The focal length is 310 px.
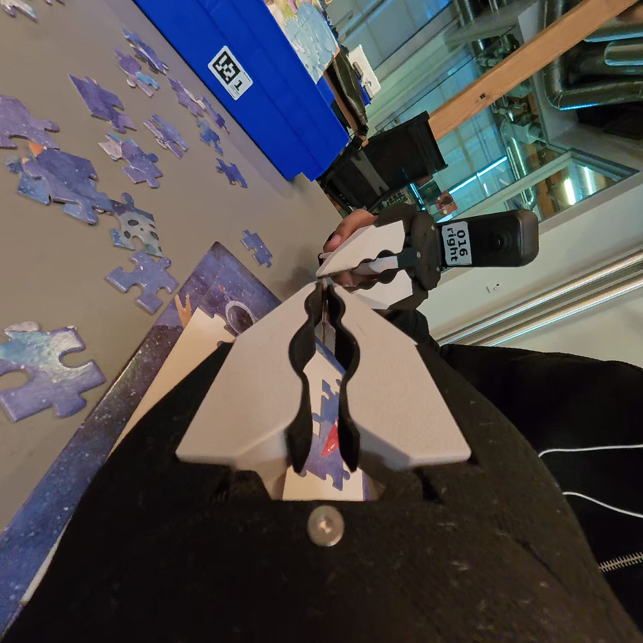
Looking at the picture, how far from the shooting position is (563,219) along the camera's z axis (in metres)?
2.62

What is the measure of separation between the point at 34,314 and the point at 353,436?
13.2 cm

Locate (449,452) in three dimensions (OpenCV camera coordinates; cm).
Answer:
(2.7, 2.8, 6.5)

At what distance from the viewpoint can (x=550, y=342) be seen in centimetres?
261.5

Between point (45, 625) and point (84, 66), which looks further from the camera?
point (84, 66)

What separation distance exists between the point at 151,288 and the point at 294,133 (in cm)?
31.3

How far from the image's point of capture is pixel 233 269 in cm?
24.0

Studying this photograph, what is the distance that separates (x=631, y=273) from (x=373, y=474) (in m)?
3.54

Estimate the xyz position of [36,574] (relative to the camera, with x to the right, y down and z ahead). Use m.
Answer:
(-0.084, 0.074, 0.095)

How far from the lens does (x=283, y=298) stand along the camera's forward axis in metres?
0.28

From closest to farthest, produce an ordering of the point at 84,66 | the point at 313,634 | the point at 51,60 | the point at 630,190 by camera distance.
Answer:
the point at 313,634 < the point at 51,60 < the point at 84,66 < the point at 630,190

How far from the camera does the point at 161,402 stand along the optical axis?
0.257 feet

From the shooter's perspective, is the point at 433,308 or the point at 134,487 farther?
the point at 433,308

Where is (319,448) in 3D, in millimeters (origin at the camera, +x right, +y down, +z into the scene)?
(-1, 93, 228)

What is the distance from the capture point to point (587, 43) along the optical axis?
106.99 inches

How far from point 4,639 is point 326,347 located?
0.27 meters

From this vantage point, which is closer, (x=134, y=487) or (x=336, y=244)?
(x=134, y=487)

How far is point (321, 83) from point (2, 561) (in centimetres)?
62.5

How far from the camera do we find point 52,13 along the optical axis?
0.662ft

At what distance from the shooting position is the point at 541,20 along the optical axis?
293.3 centimetres

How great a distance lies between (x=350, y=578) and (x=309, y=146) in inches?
17.38

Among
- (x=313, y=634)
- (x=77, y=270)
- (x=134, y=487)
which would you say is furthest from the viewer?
(x=77, y=270)

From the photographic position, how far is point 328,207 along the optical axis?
0.56m
